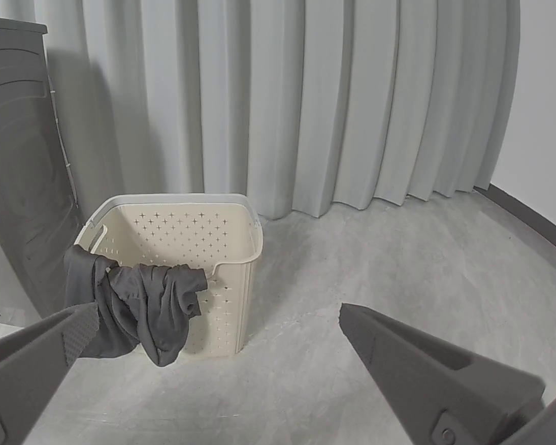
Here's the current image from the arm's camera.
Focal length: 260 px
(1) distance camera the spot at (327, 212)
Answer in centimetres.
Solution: Looks like 132 cm.
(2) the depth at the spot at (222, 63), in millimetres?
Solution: That's 775 mm.
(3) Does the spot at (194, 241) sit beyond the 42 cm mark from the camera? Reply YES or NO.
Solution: YES
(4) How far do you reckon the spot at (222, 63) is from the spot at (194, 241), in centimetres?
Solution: Looks like 60 cm.
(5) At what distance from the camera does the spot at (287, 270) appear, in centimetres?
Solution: I'd estimate 97 cm.
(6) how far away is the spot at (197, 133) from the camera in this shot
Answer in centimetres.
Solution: I'd say 92 cm.
